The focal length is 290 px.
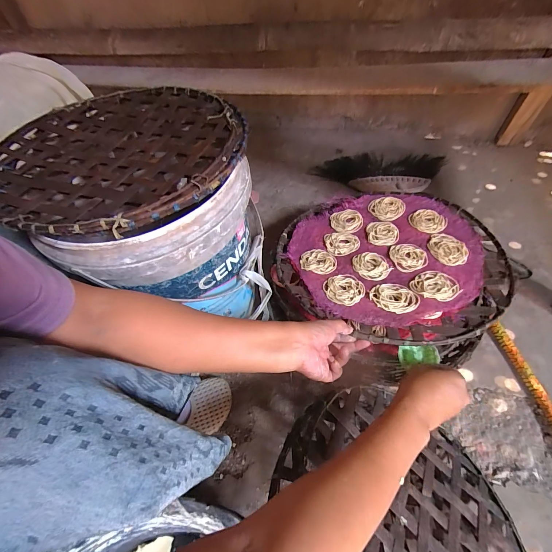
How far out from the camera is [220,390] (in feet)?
1.86

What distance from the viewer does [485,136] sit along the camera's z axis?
0.96 m

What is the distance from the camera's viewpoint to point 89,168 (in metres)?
0.38

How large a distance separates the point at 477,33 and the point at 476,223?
0.38 metres

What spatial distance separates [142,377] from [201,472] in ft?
0.31

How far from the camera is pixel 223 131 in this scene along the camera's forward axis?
407mm

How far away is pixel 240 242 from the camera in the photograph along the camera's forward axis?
464mm

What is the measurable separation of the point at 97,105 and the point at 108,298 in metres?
0.38

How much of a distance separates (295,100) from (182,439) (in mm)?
995

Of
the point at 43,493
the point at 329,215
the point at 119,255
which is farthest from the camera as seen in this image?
the point at 329,215

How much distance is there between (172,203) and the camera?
323 millimetres

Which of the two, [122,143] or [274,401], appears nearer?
[122,143]

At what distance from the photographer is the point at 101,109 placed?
18.90 inches

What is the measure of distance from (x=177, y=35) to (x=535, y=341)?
3.364ft

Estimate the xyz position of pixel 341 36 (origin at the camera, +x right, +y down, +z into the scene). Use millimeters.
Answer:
(140, -512, 623)

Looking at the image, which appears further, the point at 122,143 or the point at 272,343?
the point at 122,143

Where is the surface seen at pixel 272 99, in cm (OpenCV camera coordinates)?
(-1.2, -57.3, 94.8)

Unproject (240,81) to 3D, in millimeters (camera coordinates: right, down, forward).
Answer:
(-73, -405, 606)

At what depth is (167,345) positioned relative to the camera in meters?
0.30

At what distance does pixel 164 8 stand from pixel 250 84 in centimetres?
63.1

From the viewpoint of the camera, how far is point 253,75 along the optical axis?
0.61 meters

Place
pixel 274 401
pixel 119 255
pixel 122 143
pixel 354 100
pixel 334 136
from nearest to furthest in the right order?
pixel 119 255 → pixel 122 143 → pixel 274 401 → pixel 354 100 → pixel 334 136

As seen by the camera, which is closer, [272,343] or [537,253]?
[272,343]
